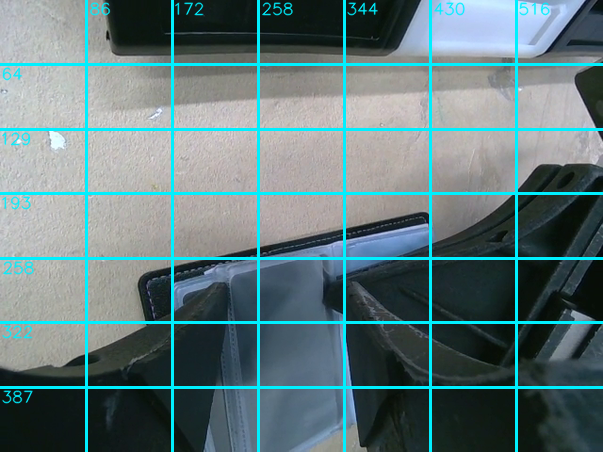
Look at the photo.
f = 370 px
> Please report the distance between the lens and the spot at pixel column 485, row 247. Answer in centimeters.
From where the picture was taken, the spot at pixel column 485, row 247 is about 14.7 cm away.
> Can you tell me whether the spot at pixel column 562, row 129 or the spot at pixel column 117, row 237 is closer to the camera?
Measured from the camera, the closer of the spot at pixel column 562, row 129 and the spot at pixel column 117, row 237 is the spot at pixel column 117, row 237.
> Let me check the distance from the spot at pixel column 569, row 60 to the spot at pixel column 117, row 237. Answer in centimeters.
The estimated distance from the spot at pixel column 117, row 237 to the spot at pixel column 569, row 60 is 35.2 cm.
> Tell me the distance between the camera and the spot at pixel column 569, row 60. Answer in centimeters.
The distance from the camera to the spot at pixel column 569, row 60 comes out to 29.2 cm.
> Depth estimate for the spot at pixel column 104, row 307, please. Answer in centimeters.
Seen from the camera, the spot at pixel column 104, row 307 lies at a depth of 14.0 cm.
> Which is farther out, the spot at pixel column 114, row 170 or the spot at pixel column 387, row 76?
Between the spot at pixel column 114, row 170 and the spot at pixel column 387, row 76, the object deeper in the scene is the spot at pixel column 387, row 76.
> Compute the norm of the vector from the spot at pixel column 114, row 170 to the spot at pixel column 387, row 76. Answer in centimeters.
Taking depth into account, the spot at pixel column 114, row 170 and the spot at pixel column 387, row 76 are 14.9 cm apart.
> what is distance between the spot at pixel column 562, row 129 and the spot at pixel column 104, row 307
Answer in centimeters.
Measured point to point, the spot at pixel column 562, row 129 and the spot at pixel column 104, row 307 are 34.1 cm apart.
